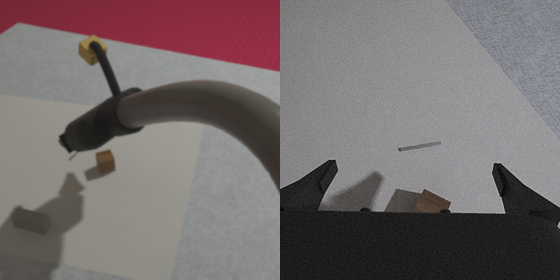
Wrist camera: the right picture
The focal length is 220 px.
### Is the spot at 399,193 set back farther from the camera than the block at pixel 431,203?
yep

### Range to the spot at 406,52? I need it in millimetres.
It's about 317 mm away.

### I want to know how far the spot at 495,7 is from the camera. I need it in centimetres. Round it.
About 36 cm from the camera.

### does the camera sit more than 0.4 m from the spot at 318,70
nope

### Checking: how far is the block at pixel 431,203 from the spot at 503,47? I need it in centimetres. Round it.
~26 cm

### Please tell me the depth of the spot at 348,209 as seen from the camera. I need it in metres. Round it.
About 0.24 m.

